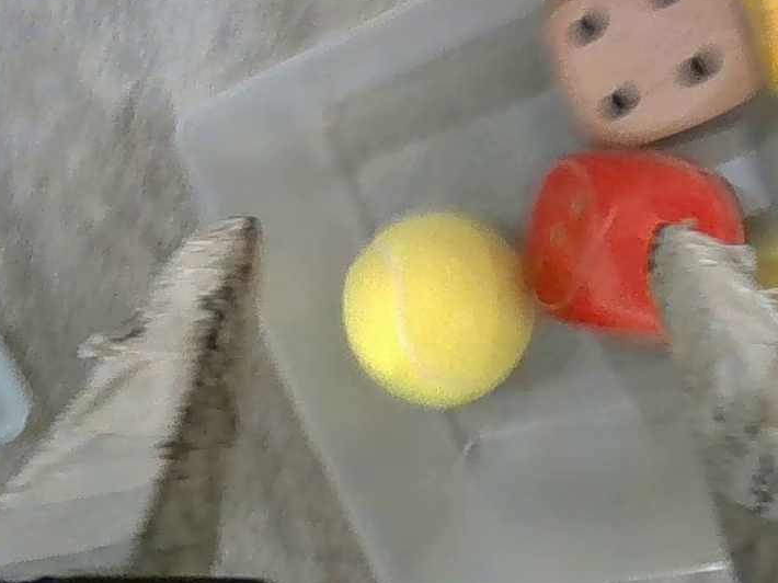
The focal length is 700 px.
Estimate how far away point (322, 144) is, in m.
0.290
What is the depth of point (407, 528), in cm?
25.8
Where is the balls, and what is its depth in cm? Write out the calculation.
Location: (436, 308)
Endpoints: (369, 377), (505, 240)
Span in the image = √((505 - 369)² + (377 - 240)²) = 193 px
Actual span ≈ 6.5 cm
Distance from the camera = focal length · actual span / span in the image = 700 · 6.5 / 193 = 23.6 cm
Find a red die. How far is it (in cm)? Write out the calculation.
Location: (610, 227)
Endpoints: (610, 333), (657, 151)
Span in the image = √((657 - 610)² + (333 - 151)²) = 188 px
Actual span ≈ 5.7 cm
Distance from the camera = focal length · actual span / span in the image = 700 · 5.7 / 188 = 21.2 cm
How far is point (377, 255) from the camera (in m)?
0.236
